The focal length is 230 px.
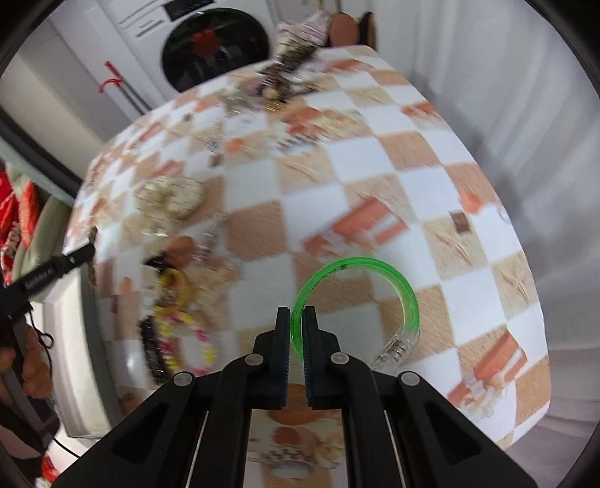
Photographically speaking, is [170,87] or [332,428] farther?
[170,87]

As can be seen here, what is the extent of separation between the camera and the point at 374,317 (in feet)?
0.62

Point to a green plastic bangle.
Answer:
(394,278)

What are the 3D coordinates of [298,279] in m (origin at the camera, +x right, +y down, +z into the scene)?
(0.004, 0.022, 0.213)

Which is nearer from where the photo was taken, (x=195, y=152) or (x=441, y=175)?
(x=441, y=175)

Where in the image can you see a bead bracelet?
(188, 330)

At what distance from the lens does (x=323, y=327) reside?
19.4 cm

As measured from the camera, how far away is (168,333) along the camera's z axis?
0.22 m

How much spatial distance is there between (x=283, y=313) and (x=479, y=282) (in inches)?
7.76

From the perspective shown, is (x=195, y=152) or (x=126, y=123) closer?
(x=195, y=152)

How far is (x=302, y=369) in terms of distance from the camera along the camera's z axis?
0.606 feet

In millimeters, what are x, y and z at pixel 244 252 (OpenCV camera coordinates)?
(-51, -4, 234)

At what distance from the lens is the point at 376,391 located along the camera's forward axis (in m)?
0.06

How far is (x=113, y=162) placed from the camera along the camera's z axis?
38.4 centimetres

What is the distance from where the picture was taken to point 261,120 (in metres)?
0.30

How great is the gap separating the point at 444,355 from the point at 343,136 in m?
0.27

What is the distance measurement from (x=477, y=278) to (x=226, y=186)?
30.2 centimetres

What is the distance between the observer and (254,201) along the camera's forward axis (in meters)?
0.25

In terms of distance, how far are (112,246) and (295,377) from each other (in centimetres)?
33.9
